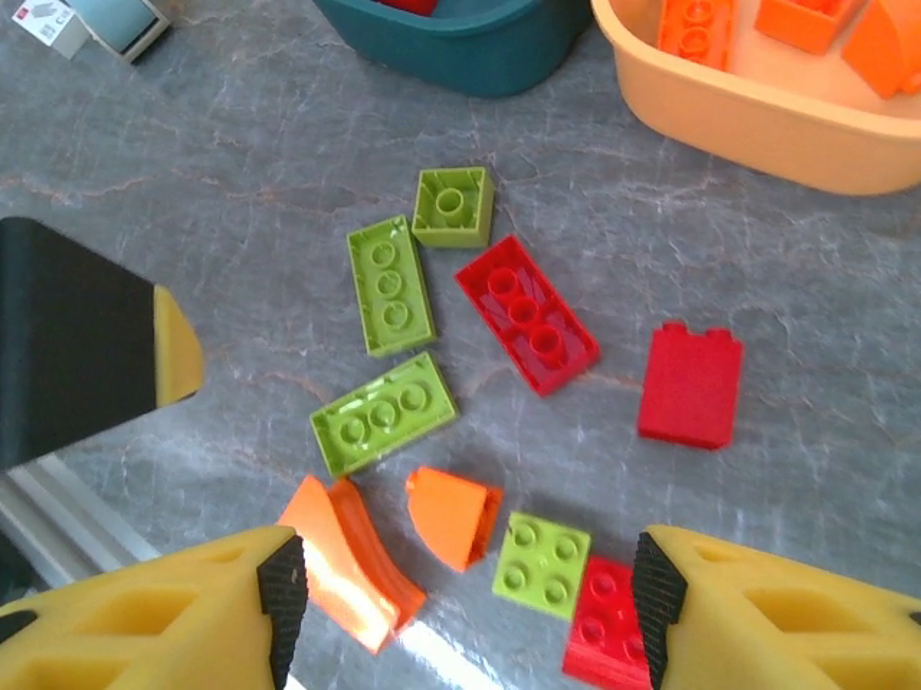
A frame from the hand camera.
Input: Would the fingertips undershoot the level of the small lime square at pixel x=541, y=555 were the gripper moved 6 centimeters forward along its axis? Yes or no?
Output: yes
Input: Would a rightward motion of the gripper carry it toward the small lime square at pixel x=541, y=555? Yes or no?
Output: yes
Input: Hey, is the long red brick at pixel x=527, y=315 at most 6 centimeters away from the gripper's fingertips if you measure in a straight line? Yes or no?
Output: no
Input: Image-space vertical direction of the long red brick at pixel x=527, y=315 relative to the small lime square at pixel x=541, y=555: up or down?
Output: up
